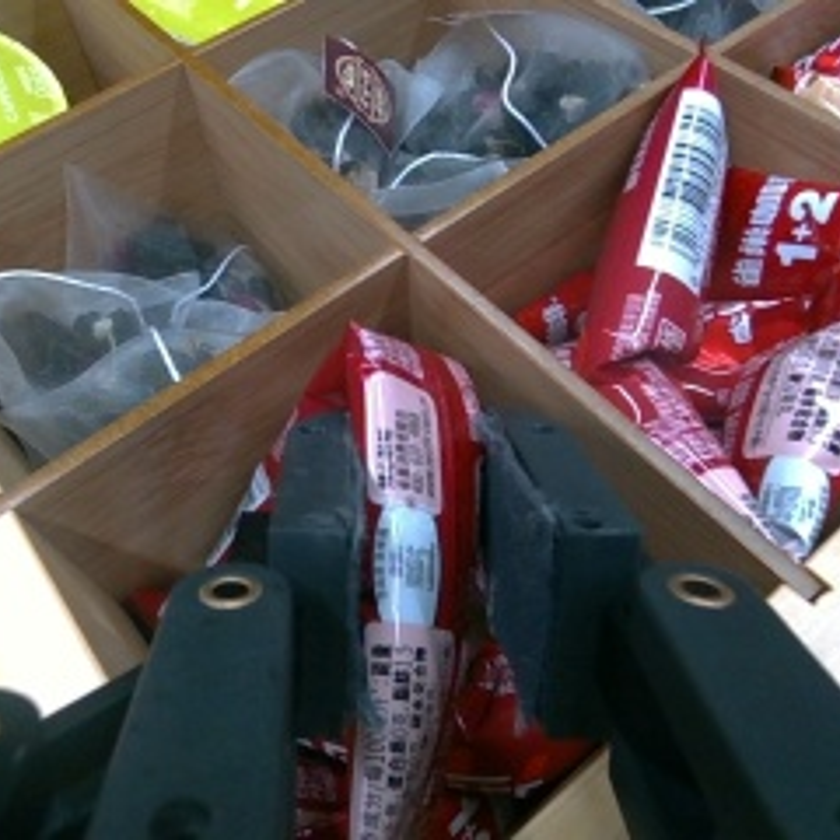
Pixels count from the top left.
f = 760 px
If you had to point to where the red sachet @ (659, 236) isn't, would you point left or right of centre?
left
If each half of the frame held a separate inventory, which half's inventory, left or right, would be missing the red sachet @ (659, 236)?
left
